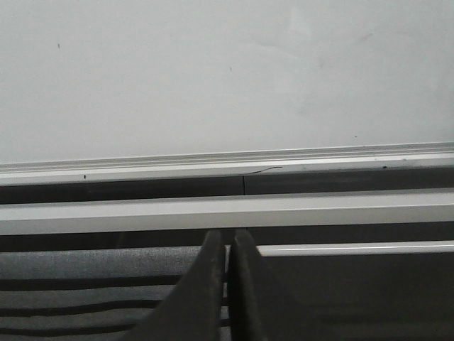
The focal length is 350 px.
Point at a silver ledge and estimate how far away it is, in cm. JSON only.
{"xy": [227, 162], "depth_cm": 25.9}
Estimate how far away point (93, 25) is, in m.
0.20
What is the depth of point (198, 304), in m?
0.07
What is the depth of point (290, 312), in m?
0.07
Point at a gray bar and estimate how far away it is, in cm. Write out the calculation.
Location: (227, 212)
Opposite edges: (226, 196), (227, 227)
Size in the image = √((227 − 226)² + (227 − 196)²) = 31 px
True size ≈ 2.6 cm
Distance from the camera = focal length × true size / size in the image = 350 × 2.6 / 31 = 29.4 cm
